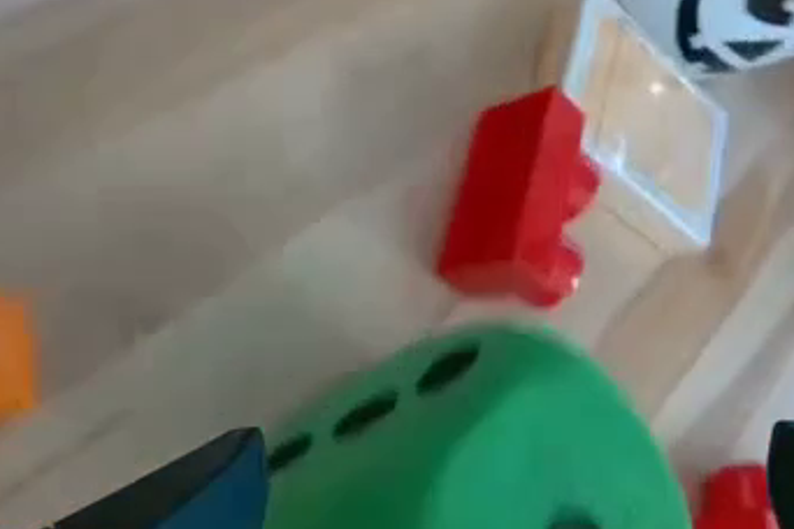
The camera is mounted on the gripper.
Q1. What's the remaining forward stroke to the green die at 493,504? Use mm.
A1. Something like 25 mm.

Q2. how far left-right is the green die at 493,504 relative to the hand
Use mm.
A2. 5 mm to the left or so.

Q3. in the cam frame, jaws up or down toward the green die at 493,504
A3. Head down to aim at the green die at 493,504.

